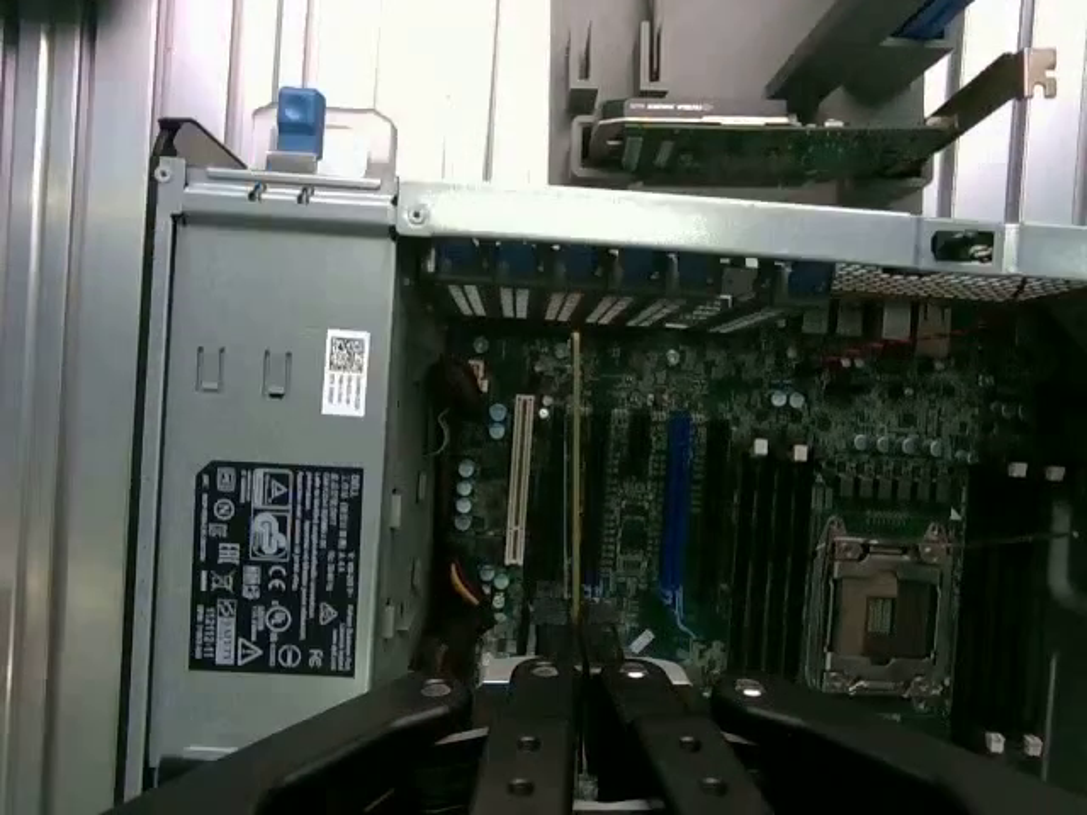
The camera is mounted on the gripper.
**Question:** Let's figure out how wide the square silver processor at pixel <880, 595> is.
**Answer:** 7.9 cm.

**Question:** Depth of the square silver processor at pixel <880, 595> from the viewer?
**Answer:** 35.6 cm.

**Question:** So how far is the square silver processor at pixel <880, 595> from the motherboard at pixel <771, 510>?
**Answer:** 7.5 cm.

